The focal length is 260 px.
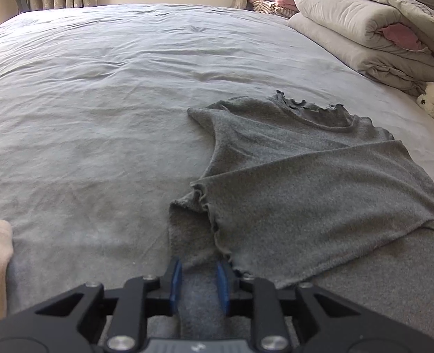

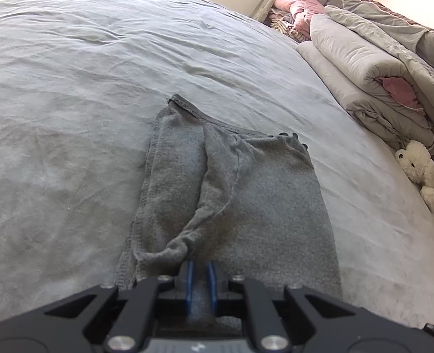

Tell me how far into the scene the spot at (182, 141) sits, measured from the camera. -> around 228 millimetres
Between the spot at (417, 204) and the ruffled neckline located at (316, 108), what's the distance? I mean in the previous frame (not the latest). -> around 189 millimetres
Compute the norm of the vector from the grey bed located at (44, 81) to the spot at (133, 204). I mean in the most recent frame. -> around 192 millimetres
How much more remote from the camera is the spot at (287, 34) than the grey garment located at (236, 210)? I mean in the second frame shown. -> around 1443 millimetres
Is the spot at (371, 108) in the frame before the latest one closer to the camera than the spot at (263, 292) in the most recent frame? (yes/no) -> no
